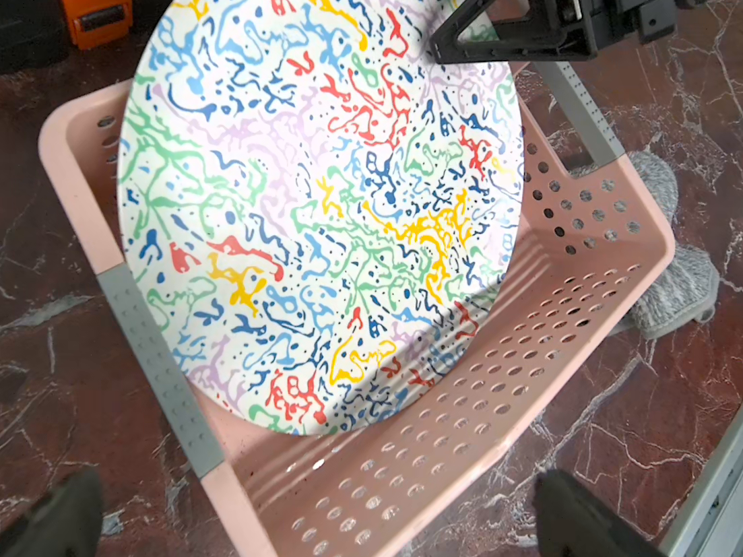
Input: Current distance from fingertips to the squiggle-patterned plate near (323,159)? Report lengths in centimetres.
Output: I'd put it at 17.3 centimetres.
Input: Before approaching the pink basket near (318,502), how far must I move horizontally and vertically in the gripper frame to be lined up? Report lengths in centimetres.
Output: Shift 0.2 centimetres right and 12.5 centimetres down.
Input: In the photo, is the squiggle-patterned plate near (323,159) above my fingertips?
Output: Yep.
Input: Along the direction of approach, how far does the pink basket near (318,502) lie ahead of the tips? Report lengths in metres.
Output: It's 0.082 metres.
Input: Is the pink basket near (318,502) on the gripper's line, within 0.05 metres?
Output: Nope
